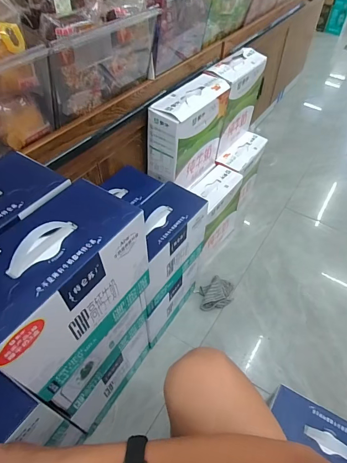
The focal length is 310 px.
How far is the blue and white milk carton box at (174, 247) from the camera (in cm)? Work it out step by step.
Endpoints: (169, 182), (148, 314)
True size ≈ 34.8 cm
Size in the image = √((169 − 148)² + (314 − 182)²) = 134 px
Depth = focal length × true size ÷ size in the image = 310 × 34.8 ÷ 134 = 80.5 cm
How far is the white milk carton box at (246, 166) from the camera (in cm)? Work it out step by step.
Endpoints: (262, 136), (239, 207)
True size ≈ 30.3 cm
Size in the image = √((262 − 239)² + (207 − 136)²) = 75 px
Depth = focal length × true size ÷ size in the image = 310 × 30.3 ÷ 75 = 125.2 cm
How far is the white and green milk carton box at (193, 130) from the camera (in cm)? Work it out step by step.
Endpoints: (205, 73), (182, 187)
True size ≈ 35.0 cm
Size in the image = √((205 − 182)² + (187 − 73)²) = 116 px
Depth = focal length × true size ÷ size in the image = 310 × 35.0 ÷ 116 = 93.5 cm
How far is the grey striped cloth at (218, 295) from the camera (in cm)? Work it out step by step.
Endpoints: (216, 275), (216, 309)
True size ≈ 11.7 cm
Size in the image = 309 − 275 = 34 px
Depth = focal length × true size ÷ size in the image = 310 × 11.7 ÷ 34 = 106.7 cm
